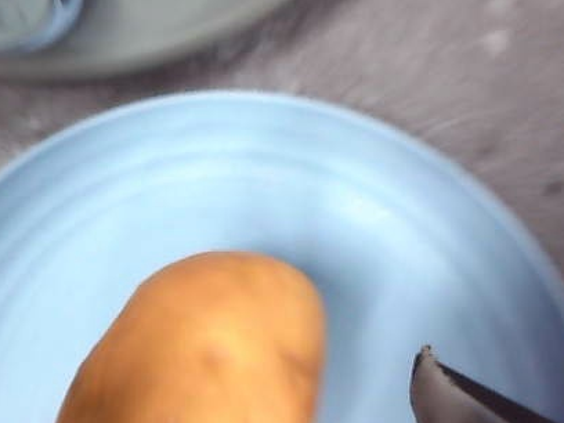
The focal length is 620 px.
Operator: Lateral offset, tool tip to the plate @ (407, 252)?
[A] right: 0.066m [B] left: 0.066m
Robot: A
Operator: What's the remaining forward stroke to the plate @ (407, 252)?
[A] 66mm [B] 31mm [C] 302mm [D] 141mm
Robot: A
